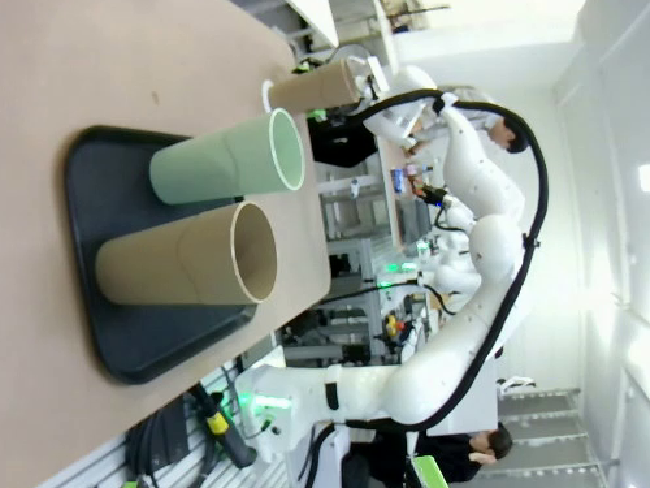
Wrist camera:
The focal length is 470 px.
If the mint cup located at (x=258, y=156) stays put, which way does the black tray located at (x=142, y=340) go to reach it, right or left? right
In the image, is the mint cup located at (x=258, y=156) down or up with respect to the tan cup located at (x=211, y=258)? up
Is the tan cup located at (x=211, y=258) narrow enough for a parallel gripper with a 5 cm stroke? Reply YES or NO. NO
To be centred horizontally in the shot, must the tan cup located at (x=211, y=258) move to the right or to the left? right
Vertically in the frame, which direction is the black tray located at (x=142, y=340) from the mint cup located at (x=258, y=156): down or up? down
